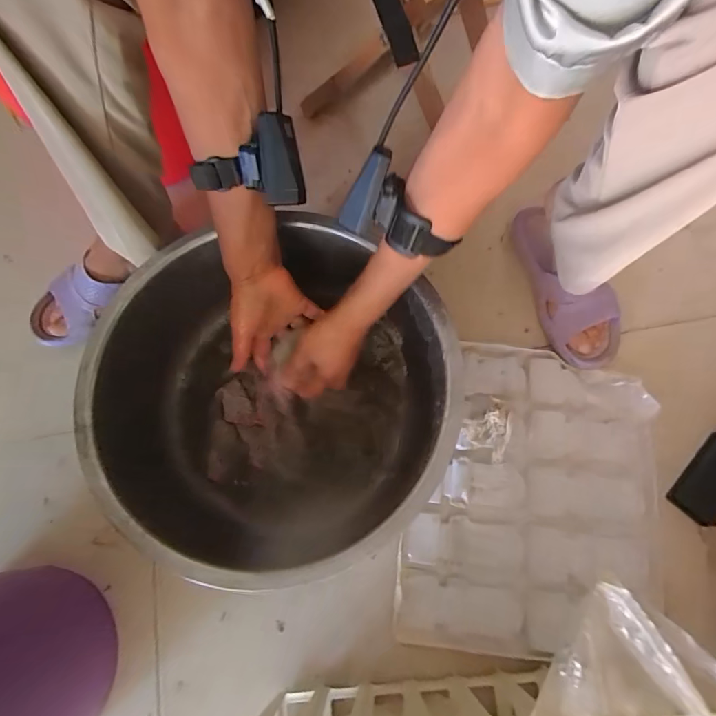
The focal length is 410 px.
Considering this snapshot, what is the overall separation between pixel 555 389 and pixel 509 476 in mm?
129

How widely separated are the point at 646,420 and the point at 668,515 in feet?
0.371

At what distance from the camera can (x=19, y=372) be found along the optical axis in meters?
0.438

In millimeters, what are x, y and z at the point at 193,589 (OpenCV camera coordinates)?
(-195, 275, 479)

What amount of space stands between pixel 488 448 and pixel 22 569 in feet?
1.903

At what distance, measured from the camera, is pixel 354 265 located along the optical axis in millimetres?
526

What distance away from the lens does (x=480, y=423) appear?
0.493 metres

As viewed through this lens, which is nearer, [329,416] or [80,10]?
[80,10]

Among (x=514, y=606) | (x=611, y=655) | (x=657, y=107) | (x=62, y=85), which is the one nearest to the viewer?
(x=657, y=107)

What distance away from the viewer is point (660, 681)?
0.922ft

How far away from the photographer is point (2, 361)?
0.401 metres

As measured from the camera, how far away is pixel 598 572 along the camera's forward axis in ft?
1.477

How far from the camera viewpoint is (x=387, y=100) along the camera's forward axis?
728 mm

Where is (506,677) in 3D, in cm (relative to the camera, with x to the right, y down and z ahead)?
(16.1, 34.6, 43.0)

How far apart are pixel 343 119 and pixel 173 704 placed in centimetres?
87.0

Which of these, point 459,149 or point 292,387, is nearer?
point 459,149

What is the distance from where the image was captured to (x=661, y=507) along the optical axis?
48.1cm

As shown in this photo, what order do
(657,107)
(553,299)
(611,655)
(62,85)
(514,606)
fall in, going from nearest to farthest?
(657,107) < (611,655) < (62,85) < (514,606) < (553,299)

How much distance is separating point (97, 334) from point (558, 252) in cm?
52.3

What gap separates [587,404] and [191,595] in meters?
0.540

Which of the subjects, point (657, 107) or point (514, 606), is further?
point (514, 606)

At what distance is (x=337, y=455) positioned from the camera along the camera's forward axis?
1.665ft

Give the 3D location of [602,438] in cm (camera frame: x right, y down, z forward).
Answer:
(30.4, 10.0, 50.1)
